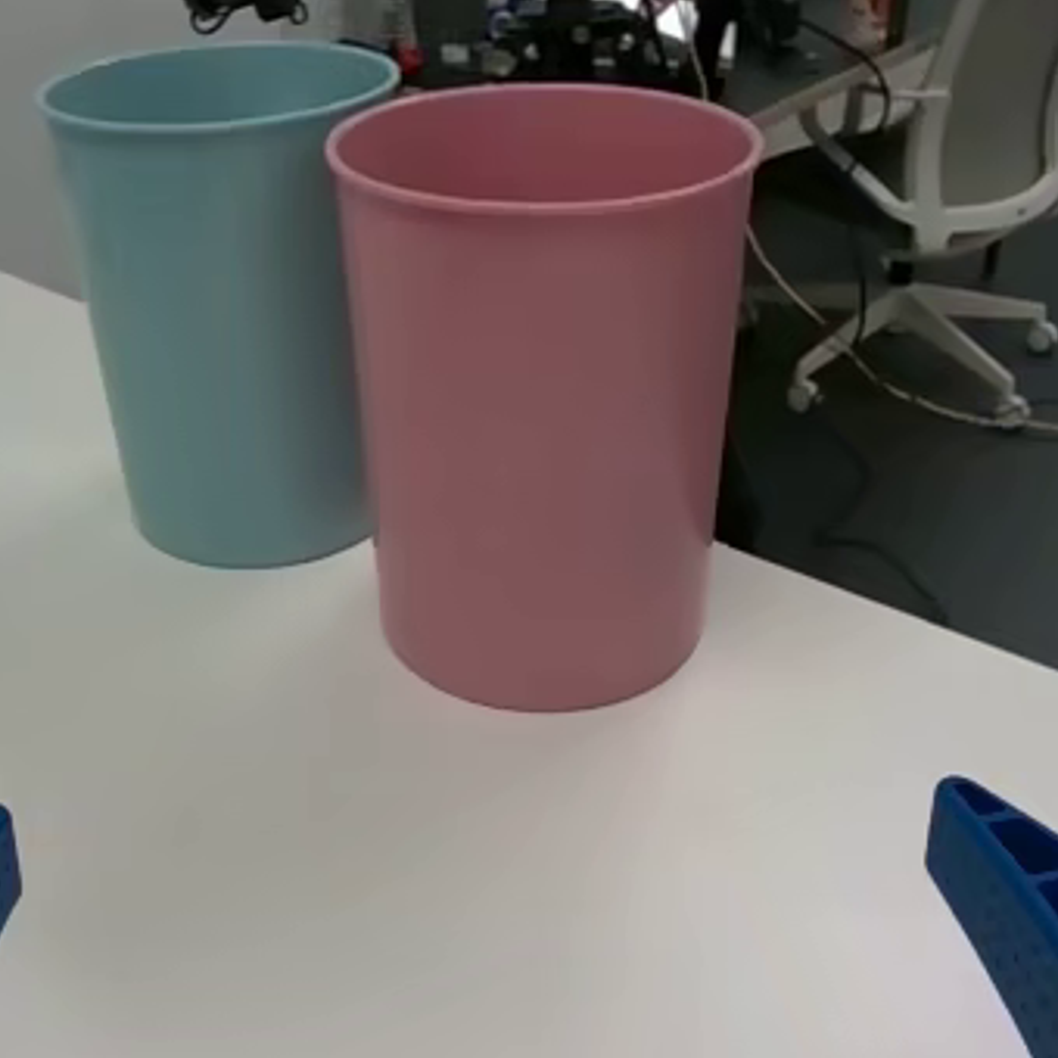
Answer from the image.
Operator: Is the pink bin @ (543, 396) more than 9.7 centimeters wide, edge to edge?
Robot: yes
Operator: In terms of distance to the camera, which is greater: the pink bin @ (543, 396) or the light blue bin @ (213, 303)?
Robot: the light blue bin
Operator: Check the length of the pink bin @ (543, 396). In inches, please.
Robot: 10.5 inches
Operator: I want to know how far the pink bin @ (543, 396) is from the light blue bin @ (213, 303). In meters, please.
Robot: 0.176 meters
